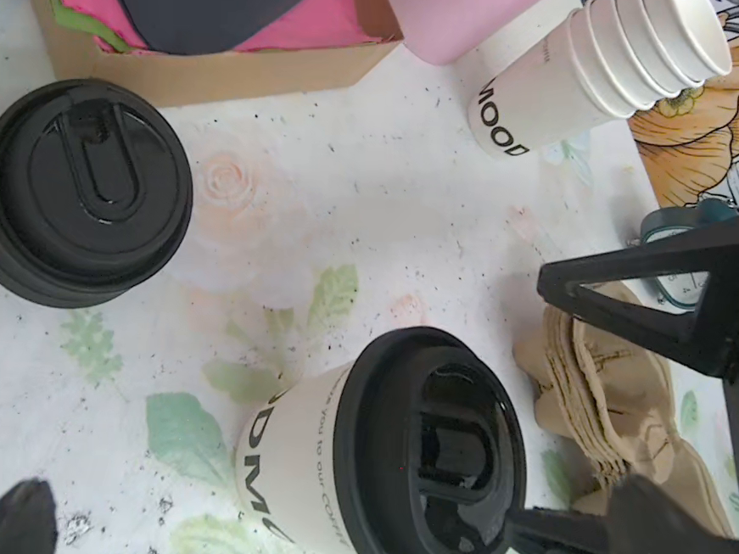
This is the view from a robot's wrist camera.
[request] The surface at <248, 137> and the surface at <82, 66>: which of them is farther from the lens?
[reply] the surface at <248, 137>
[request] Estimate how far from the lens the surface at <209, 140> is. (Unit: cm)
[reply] 30.6 cm
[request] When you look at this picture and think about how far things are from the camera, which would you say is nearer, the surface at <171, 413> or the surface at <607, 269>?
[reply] the surface at <607, 269>
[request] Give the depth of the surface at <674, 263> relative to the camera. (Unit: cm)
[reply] 22.0 cm
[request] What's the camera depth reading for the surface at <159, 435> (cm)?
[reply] 26.2 cm
